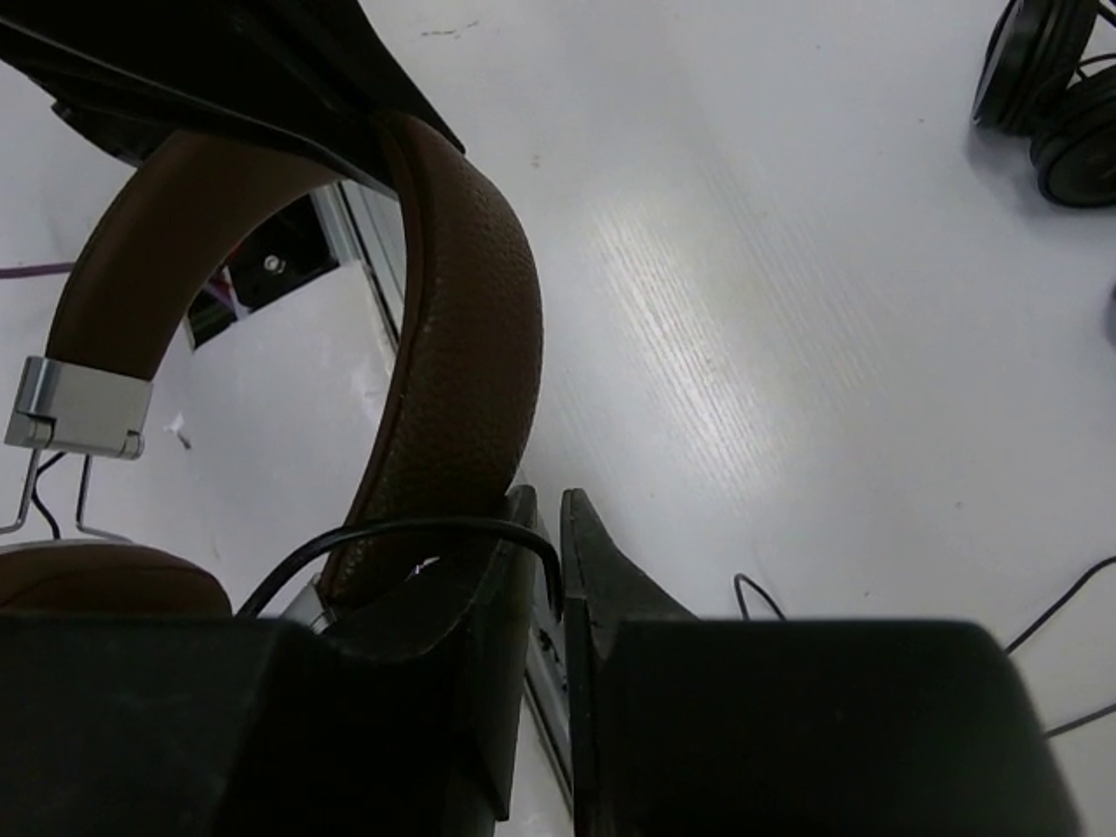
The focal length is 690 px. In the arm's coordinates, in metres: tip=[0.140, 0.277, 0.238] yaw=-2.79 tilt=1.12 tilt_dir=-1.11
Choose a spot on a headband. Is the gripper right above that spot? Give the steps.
Headband: at (457, 349)
Going straight down, the gripper lands at: (546, 501)
Error right in the image ~ -0.006 m
Error up in the image ~ 0.021 m
Image right, in the arm's axes = (cos(yaw), sin(yaw)) = (cos(-2.79), sin(-2.79)) = (-0.939, -0.344)
Image up, in the arm's axes = (-sin(yaw), cos(yaw)) = (0.344, -0.939)
Move = error right * image right + error up * image up = -0.006 * (-0.939, -0.344) + 0.021 * (0.344, -0.939) = (0.013, -0.018) m
Target = tip + move = (0.140, 0.277) + (0.013, -0.018) = (0.153, 0.259) m
Distance to move = sqrt(0.013**2 + (-0.018)**2) = 0.022 m
Lined up (within 0.02 m)? 0.022 >= 0.02, so no
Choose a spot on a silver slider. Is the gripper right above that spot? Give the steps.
Silver slider: at (79, 414)
Going straight down, the gripper lands at: (546, 501)
Error right in the image ~ -0.139 m
Error up in the image ~ 0.028 m
Image right, in the arm's axes = (cos(yaw), sin(yaw)) = (cos(-2.79), sin(-2.79)) = (-0.939, -0.344)
Image up, in the arm's axes = (-sin(yaw), cos(yaw)) = (0.344, -0.939)
Move = error right * image right + error up * image up = -0.139 * (-0.939, -0.344) + 0.028 * (0.344, -0.939) = (0.140, 0.022) m
Target = tip + move = (0.140, 0.277) + (0.140, 0.022) = (0.280, 0.299) m
Distance to move = sqrt(0.140**2 + 0.022**2) = 0.142 m
Lined up (within 0.02 m)? 0.142 >= 0.02, so no
